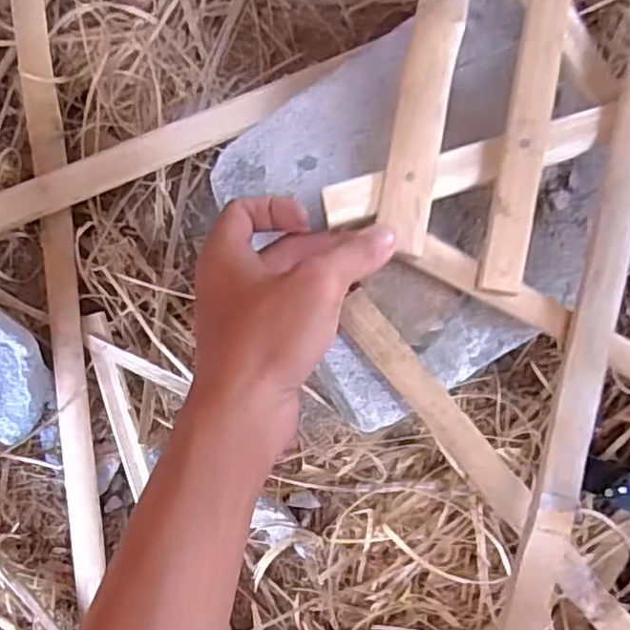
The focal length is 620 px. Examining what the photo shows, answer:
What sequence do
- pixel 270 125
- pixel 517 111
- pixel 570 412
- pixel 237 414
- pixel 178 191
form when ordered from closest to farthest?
pixel 237 414 → pixel 570 412 → pixel 517 111 → pixel 270 125 → pixel 178 191

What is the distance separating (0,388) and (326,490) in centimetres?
24.3

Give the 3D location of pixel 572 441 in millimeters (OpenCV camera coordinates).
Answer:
(124, 66, 332)

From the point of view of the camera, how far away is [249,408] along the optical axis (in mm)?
270

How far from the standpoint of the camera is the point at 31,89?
1.472 ft

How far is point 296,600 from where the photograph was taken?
0.440 m

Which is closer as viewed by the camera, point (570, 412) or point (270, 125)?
point (570, 412)

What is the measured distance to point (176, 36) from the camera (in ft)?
1.612

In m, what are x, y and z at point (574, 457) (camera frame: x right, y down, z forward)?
(0.125, 0.074, 0.329)

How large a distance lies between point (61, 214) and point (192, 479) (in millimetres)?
266

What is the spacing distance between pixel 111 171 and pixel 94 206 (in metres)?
0.027

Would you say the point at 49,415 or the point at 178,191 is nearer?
the point at 49,415

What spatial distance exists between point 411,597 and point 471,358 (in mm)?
176

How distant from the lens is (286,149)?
15.91 inches

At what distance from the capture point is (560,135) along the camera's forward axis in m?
0.384

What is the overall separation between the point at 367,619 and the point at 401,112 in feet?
1.076

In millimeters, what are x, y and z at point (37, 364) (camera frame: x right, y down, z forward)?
(-192, 33, 408)

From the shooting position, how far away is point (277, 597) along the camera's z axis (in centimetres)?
44.2

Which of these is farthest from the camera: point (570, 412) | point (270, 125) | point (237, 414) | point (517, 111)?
point (270, 125)

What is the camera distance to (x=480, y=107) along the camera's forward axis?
1.367ft

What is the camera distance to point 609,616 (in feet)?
1.179

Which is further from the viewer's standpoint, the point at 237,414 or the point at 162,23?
the point at 162,23

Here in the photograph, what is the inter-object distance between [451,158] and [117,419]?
0.262 m
